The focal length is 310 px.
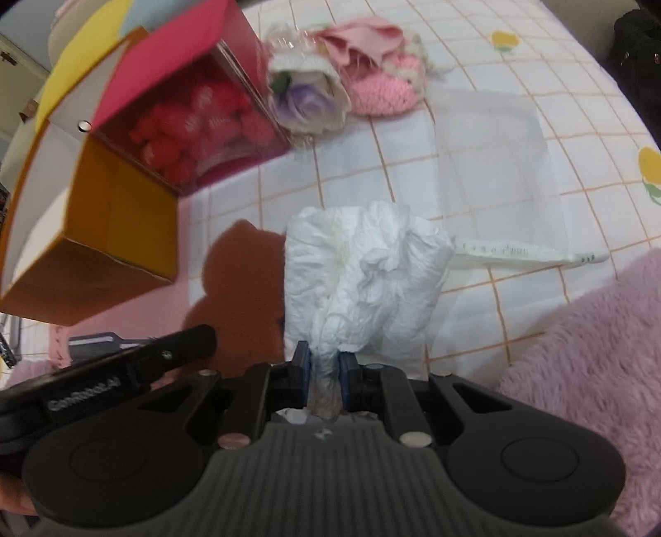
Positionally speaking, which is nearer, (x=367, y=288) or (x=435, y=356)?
(x=367, y=288)

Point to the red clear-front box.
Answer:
(194, 119)

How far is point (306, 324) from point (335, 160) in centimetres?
14.0

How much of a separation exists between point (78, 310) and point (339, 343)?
0.287m

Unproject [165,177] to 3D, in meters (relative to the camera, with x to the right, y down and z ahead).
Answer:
(-0.137, -0.086, 0.229)

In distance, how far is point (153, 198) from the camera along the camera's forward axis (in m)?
0.224

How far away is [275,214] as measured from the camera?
8.82 inches

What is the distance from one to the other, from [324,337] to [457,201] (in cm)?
13.1

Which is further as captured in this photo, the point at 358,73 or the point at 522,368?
the point at 358,73

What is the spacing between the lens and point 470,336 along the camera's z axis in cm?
16.6

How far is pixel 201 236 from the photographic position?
0.241m

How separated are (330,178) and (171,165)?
131 mm

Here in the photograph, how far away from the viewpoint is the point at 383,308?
12.5 centimetres

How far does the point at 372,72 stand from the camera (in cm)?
19.3

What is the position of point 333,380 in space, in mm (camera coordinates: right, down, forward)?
(3, 43, 126)

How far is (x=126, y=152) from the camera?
0.189 meters

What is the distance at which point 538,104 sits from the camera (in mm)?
181
